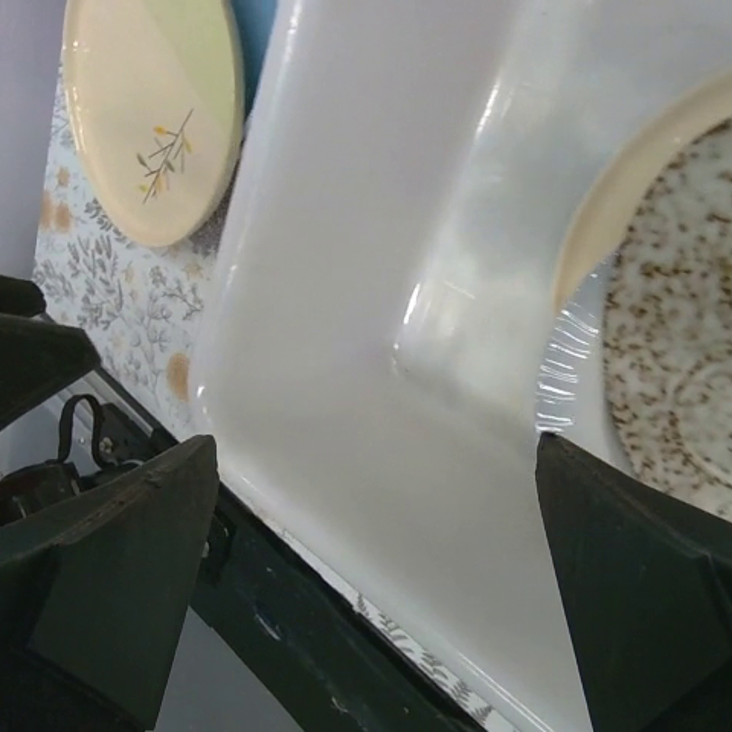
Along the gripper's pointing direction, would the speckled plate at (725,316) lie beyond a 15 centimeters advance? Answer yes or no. no
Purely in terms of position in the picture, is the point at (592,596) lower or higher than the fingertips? In the picture, the point at (592,596) appears lower than the fingertips.
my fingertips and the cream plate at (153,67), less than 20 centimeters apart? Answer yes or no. no
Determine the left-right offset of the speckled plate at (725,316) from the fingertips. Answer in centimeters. 12.9 centimeters to the right to line up with the speckled plate at (725,316).
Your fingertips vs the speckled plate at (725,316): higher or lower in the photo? In the photo, the fingertips appear lower than the speckled plate at (725,316).
